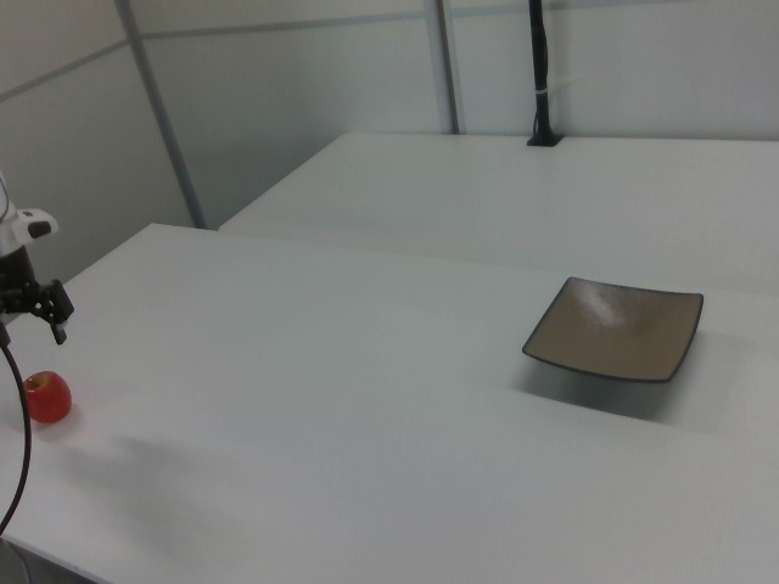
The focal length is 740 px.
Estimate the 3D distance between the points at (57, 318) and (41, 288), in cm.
5.2
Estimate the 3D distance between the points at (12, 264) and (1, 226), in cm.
6.1
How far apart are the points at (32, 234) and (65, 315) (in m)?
0.132
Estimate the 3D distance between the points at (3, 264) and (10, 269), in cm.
1.3
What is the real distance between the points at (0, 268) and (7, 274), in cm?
1.3
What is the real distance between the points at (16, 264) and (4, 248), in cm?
3.5
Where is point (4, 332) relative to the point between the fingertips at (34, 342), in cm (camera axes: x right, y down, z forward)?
-4.5, -1.6, -0.5
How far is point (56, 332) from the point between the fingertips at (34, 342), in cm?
5.4
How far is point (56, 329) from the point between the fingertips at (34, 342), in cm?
5.5
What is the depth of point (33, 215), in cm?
108.7
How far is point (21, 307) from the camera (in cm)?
111.0
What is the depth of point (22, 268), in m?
1.084
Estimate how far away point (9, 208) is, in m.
1.049
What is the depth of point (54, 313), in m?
1.145
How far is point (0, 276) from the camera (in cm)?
106.5
